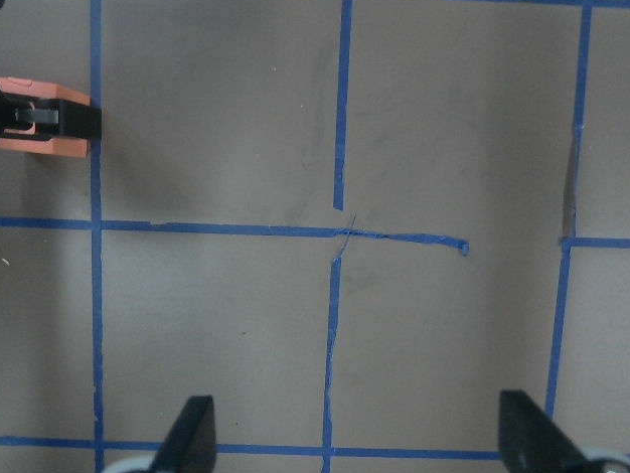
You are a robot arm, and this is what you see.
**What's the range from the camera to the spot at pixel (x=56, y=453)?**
50.1 cm

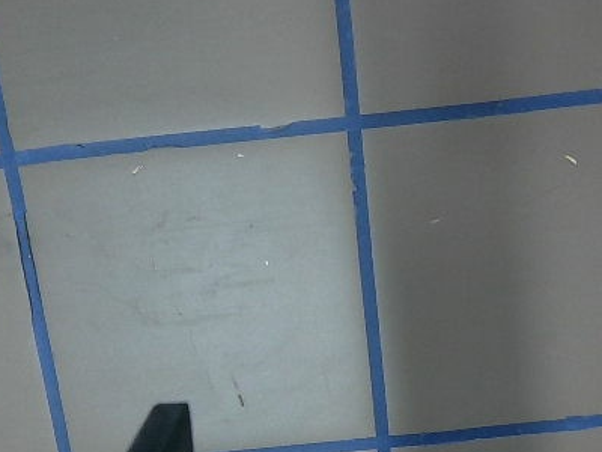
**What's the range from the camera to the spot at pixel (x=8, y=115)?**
49.5 cm

